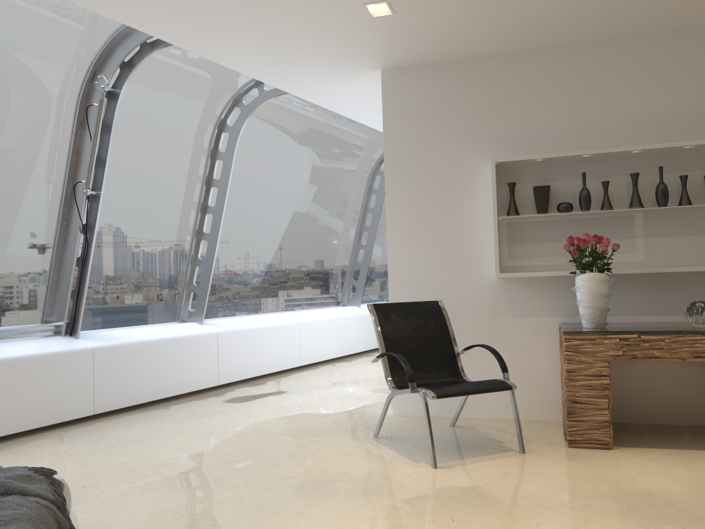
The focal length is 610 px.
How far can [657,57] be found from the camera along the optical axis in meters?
4.53

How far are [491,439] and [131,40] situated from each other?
4124 millimetres

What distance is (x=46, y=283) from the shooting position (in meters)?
5.33

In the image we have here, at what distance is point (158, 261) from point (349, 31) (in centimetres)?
326

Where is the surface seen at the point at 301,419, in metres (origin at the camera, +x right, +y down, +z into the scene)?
(-0.42, 1.28, 5.05)

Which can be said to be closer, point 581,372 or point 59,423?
point 581,372

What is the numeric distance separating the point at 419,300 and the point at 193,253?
9.43 ft

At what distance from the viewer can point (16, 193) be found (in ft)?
16.1

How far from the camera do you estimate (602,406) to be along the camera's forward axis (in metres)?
3.90

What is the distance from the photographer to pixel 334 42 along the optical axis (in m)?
4.54

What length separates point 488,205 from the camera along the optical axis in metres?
4.88

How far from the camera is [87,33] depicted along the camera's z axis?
4.81 metres

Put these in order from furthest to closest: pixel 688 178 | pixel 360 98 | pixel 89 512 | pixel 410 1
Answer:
pixel 360 98 > pixel 688 178 > pixel 410 1 > pixel 89 512

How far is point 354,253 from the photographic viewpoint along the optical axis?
31.9 ft

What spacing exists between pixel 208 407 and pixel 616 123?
4233 millimetres

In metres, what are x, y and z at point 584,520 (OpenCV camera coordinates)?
(1.06, 1.17, 2.78)

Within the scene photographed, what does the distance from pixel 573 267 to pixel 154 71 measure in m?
3.99

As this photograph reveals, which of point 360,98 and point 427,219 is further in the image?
point 360,98

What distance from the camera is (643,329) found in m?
3.91

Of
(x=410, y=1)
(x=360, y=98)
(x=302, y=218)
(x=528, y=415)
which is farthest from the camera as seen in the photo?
(x=302, y=218)

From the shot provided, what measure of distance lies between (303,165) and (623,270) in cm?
467

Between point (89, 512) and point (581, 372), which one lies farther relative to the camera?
point (581, 372)

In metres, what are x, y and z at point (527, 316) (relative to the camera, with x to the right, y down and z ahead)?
(1.37, 0.41, 4.78)
